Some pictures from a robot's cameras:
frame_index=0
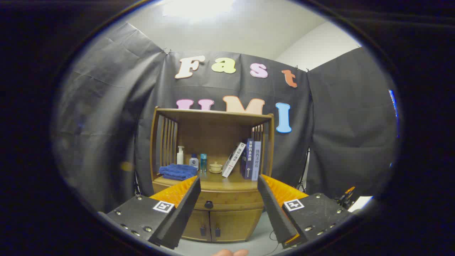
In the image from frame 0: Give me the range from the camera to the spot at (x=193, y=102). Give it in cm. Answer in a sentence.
The spot at (x=193, y=102) lies at roughly 87.4 centimetres from the camera.

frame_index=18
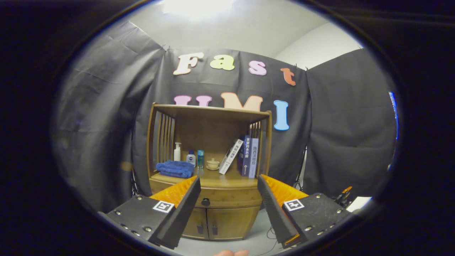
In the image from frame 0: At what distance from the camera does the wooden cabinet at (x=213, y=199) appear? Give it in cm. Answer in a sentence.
The wooden cabinet at (x=213, y=199) lies at roughly 42.3 centimetres from the camera.

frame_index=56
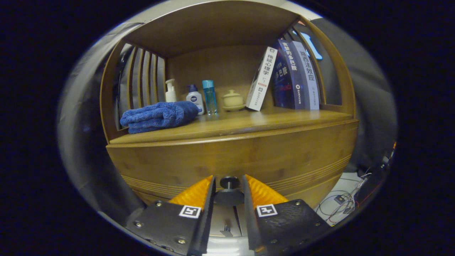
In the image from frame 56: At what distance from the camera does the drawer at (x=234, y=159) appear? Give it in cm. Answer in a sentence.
The estimated depth of the drawer at (x=234, y=159) from the camera is 13.8 centimetres.

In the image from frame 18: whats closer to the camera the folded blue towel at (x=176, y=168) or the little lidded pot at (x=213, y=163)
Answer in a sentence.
Of the little lidded pot at (x=213, y=163) and the folded blue towel at (x=176, y=168), the one nearer the lens is the folded blue towel.

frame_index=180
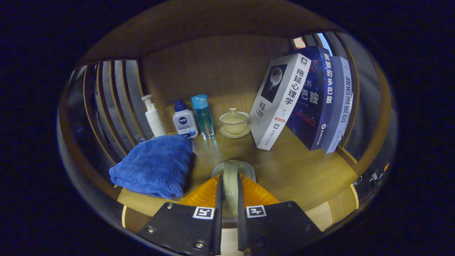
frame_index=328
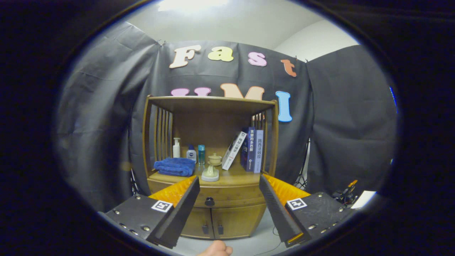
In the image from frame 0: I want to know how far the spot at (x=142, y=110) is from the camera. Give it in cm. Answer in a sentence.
From where the picture was taken, the spot at (x=142, y=110) is about 75.0 centimetres away.

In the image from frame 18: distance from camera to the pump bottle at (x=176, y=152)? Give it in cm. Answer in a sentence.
The pump bottle at (x=176, y=152) appears at a camera distance of 68.5 centimetres.

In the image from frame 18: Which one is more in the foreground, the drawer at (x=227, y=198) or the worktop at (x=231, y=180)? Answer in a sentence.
Of the worktop at (x=231, y=180) and the drawer at (x=227, y=198), the one nearer the lens is the drawer.

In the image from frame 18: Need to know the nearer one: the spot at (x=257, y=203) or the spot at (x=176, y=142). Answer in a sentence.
Weighing the spot at (x=257, y=203) against the spot at (x=176, y=142) for camera distance, the nearer is the spot at (x=257, y=203).

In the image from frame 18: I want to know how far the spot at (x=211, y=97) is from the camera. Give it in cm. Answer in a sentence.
The spot at (x=211, y=97) has a depth from the camera of 87.7 centimetres.

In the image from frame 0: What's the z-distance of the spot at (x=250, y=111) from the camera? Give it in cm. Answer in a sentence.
The distance from the camera to the spot at (x=250, y=111) is 91.4 centimetres.

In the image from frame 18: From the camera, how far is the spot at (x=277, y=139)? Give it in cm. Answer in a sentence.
The spot at (x=277, y=139) has a depth from the camera of 94.5 centimetres.

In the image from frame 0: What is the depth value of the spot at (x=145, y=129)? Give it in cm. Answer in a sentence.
From where the picture was taken, the spot at (x=145, y=129) is about 75.3 centimetres away.

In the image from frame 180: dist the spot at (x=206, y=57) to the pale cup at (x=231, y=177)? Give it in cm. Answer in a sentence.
The Euclidean distance from the spot at (x=206, y=57) to the pale cup at (x=231, y=177) measures 36.5 centimetres.

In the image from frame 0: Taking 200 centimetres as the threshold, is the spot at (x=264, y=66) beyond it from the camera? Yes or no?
No

